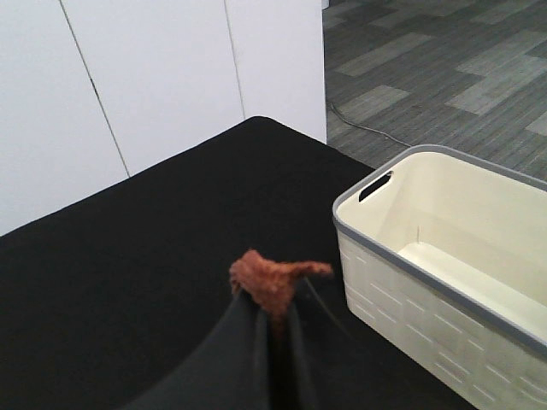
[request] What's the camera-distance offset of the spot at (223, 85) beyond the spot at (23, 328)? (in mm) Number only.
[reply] 480
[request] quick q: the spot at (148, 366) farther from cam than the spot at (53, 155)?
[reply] no
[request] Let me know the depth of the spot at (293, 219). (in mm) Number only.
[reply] 901
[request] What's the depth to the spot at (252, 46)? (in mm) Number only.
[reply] 1249
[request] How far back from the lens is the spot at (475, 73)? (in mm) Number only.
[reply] 2822
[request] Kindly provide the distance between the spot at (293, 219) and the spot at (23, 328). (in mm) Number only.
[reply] 539
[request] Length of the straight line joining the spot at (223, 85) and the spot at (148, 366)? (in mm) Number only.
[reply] 809
